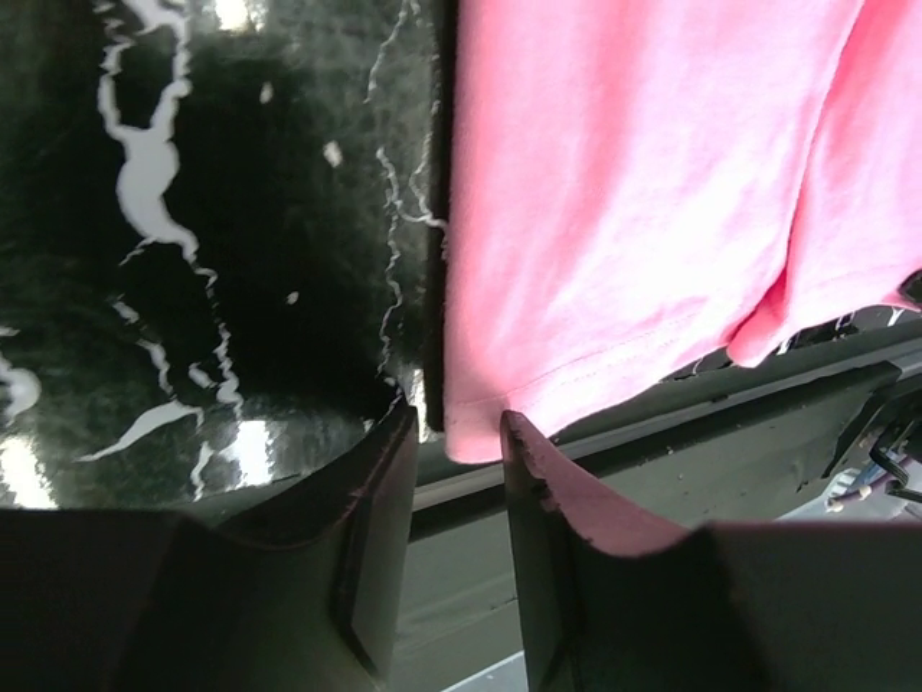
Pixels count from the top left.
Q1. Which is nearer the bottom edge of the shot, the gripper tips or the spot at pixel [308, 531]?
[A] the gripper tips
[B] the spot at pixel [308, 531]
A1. B

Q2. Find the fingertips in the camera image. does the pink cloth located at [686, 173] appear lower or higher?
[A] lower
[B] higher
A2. B

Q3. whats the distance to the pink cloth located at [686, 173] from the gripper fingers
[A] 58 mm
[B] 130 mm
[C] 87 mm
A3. C

